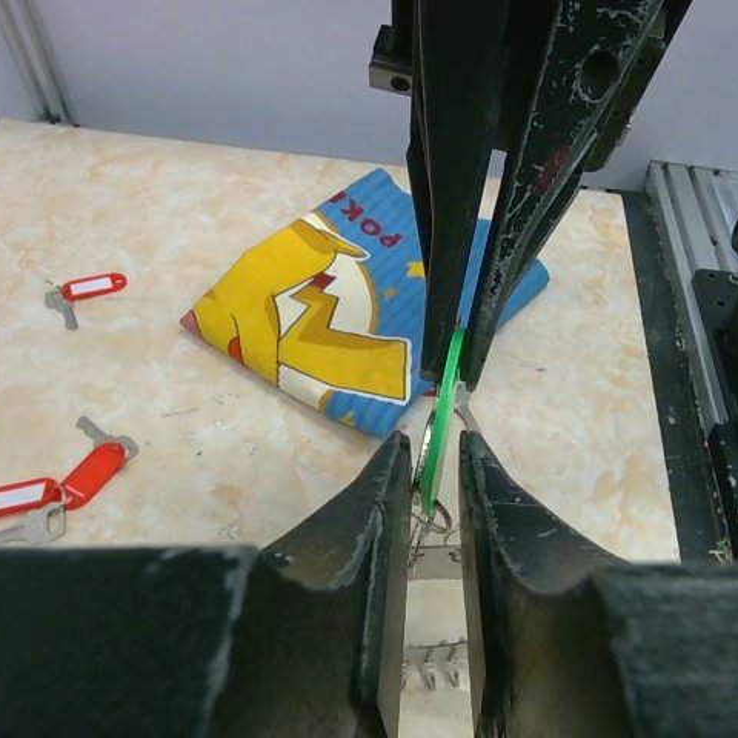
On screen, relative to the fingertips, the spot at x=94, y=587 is lower.
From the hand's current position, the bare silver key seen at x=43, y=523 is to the left.
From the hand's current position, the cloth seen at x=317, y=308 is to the left.
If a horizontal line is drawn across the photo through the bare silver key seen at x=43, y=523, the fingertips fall above it.
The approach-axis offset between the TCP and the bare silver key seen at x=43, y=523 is 7 cm.
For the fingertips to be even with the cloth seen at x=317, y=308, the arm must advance 24 cm.
